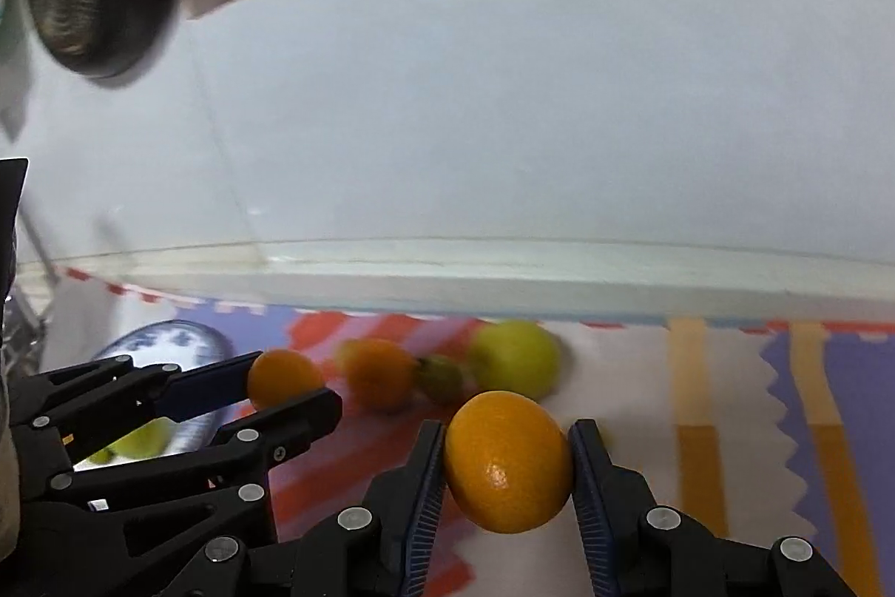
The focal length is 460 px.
With equal real widths, which would appear narrower in the image: the orange at (507, 456) or the green apple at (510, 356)?
the green apple

Under the convention that brightness falls off with distance from the lens in a depth image, which object shows up more brightly, the green apple or the orange at (507, 456)?
the orange

